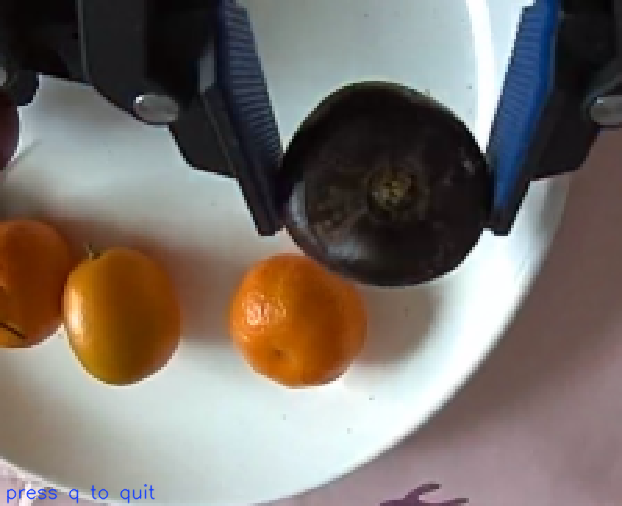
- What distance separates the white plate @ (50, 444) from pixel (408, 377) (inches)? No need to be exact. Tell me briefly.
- Straight line: 5 in.
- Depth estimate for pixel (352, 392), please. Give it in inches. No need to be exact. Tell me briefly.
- Close to 7 in.
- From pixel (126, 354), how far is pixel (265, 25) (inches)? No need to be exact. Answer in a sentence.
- I'd say 4 in.
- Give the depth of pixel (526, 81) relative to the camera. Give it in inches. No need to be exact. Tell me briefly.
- Close to 3 in.
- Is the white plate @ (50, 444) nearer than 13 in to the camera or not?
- Yes.
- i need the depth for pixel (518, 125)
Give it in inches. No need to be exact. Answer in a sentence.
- It's about 4 in away.
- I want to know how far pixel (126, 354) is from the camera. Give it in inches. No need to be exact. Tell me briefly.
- Depth: 6 in.
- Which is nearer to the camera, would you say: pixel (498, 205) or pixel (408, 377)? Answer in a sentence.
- Pixel (498, 205) is in front.
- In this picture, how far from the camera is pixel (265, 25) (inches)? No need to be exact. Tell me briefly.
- About 6 in from the camera.
